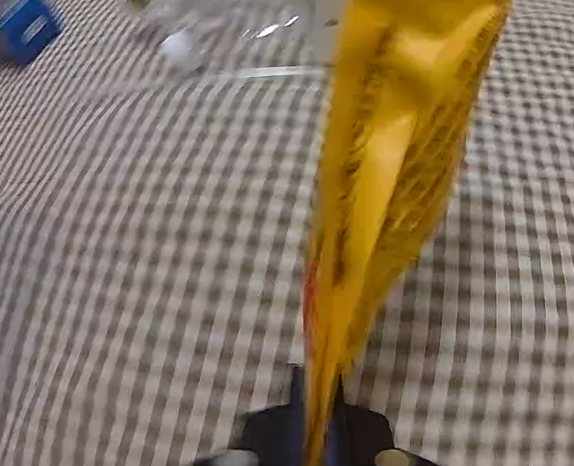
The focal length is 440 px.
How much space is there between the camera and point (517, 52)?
0.298 meters

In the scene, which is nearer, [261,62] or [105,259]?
[105,259]

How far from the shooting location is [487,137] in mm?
257

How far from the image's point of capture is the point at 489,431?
0.172 meters

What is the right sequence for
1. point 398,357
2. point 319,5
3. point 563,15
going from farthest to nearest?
1. point 563,15
2. point 319,5
3. point 398,357

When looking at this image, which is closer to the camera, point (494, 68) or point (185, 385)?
point (185, 385)

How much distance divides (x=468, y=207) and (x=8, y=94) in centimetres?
45.2

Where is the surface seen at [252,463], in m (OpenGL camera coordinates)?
(-0.007, -0.045, -0.077)

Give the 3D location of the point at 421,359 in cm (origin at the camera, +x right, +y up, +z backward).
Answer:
(6.4, -6.0, -19.5)

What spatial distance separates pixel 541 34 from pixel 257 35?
9.79 inches

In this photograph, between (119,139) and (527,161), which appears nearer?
(527,161)

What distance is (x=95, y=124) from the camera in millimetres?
319

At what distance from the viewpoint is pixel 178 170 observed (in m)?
0.276

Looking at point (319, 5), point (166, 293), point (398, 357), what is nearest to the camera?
point (398, 357)

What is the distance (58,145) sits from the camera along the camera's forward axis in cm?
31.6

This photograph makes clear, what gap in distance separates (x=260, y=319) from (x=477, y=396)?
11.4cm

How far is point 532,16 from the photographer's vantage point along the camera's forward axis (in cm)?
32.3

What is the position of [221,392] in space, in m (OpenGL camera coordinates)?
(-0.033, -0.077, -0.200)

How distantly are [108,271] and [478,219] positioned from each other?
216mm

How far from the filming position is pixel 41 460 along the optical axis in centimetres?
19.3

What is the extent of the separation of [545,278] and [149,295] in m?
0.218

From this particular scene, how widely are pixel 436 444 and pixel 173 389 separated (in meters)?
0.130

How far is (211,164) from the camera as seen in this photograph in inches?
10.77
